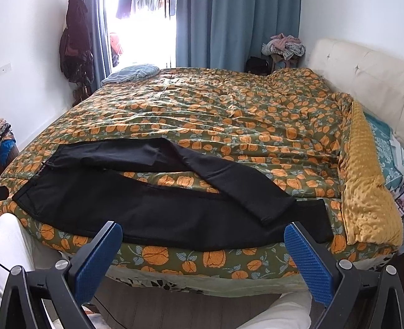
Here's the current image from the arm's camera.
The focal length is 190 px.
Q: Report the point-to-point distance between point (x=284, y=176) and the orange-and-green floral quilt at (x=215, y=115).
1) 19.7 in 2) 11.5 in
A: 1)
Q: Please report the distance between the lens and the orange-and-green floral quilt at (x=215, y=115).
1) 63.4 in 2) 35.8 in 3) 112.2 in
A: 2)
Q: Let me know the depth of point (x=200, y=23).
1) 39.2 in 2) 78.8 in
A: 2)
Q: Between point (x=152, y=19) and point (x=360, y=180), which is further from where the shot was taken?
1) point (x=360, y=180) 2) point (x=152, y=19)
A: 2)
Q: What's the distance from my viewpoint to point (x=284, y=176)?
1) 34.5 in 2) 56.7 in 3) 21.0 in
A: 3)
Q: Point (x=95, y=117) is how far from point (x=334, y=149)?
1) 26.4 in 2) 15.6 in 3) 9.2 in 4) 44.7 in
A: 4)
